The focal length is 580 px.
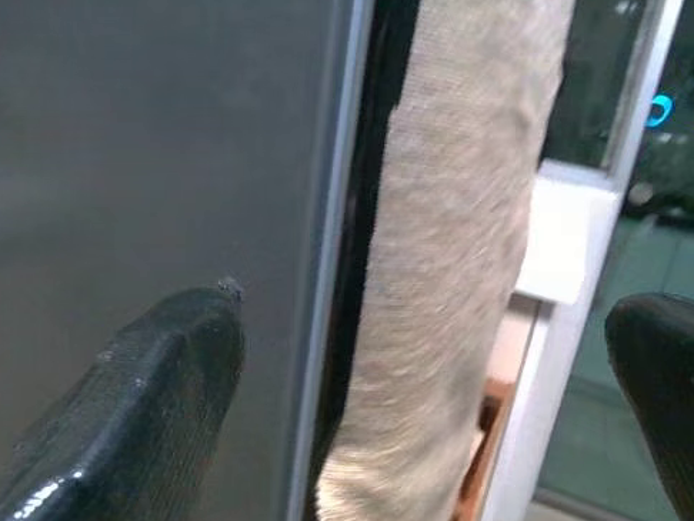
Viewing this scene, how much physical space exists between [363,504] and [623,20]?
100.9cm

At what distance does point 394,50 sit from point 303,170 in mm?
47

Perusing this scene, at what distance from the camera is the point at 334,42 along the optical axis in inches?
6.99

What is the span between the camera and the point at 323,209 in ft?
0.631

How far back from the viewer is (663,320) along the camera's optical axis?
0.081 metres

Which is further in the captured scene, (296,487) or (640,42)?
(640,42)

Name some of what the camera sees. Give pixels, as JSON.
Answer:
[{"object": "cloth", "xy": [450, 274]}, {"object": "fridge door", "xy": [107, 130]}]

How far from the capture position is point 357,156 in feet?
0.608

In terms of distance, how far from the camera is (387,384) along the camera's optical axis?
236mm

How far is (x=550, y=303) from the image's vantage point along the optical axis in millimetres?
666

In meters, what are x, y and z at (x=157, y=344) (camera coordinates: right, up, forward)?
(-0.023, -0.010, 0.074)

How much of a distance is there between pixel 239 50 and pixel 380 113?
5.0cm

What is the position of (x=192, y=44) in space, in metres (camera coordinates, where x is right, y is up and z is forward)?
(-0.051, 0.071, 0.192)

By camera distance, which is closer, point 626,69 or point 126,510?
point 126,510

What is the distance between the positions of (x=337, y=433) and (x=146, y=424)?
17.0 cm

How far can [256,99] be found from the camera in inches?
7.42

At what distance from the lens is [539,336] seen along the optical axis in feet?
2.237

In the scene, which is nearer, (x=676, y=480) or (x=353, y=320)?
(x=676, y=480)
